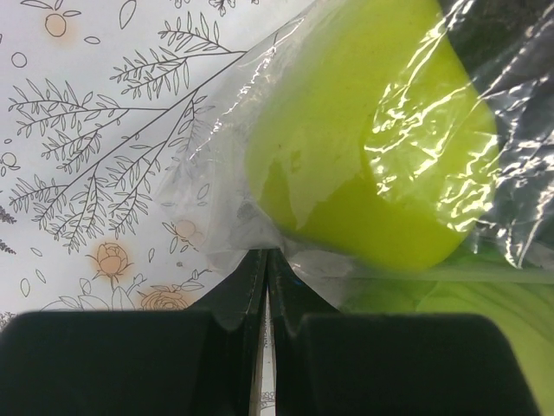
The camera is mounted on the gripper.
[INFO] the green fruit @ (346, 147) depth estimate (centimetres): 9
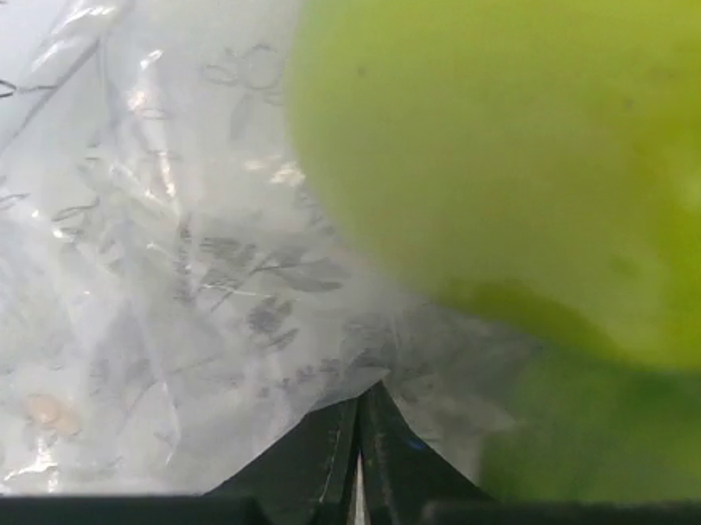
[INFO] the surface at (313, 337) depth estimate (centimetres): 15
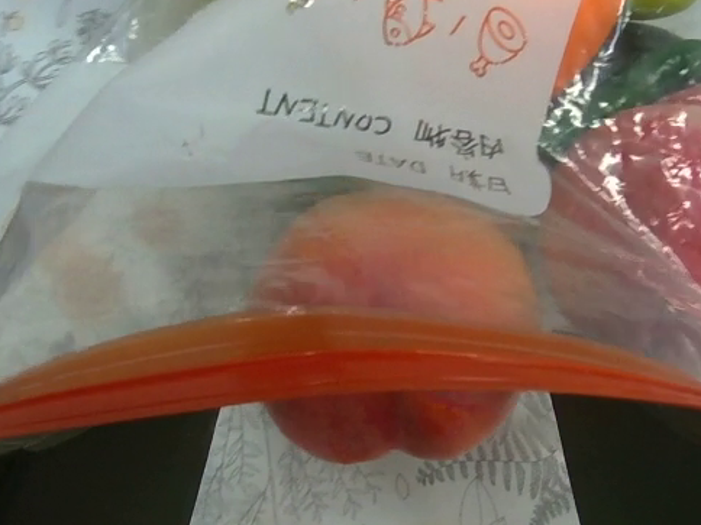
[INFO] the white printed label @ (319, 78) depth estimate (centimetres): 11
